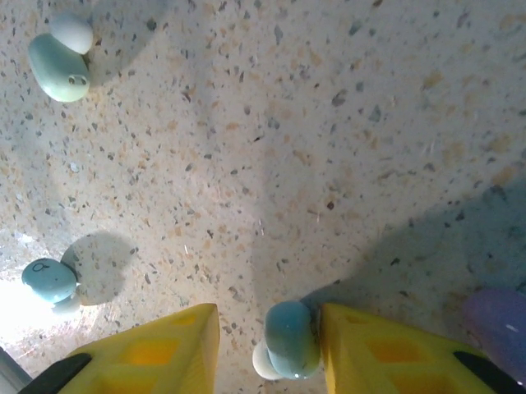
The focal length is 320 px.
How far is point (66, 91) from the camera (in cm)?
10.4
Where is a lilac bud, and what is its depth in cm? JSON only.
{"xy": [498, 325], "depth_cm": 6.7}
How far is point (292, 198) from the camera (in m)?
0.091
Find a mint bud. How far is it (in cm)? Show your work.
Position in the image: (288, 341)
Edge pixels: (282, 302), (298, 374)
Span in pixels = √((298 − 282)² + (374 − 302)²) = 74 px
Real span ≈ 2.1 cm
Depth = focal length × real span / span in pixels = 320 × 2.1 / 74 = 9.1 cm
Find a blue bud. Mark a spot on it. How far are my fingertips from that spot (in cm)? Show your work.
Where the fingertips would meet: at (269, 319), depth ≈ 9.3 cm
Blue bud: at (49, 281), depth ≈ 12.7 cm
Forward = object depth − fingertip depth = 12.7 − 9.3 = 3.4 cm
Right of the fingertips ≈ -8.7 cm
Down from the fingertips ≈ -0.2 cm
Total distance = √(forward² + right² + down²) = √(3.4² + (-8.7)² + (-0.2)²) = 9.3 cm
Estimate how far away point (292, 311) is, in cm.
9.2
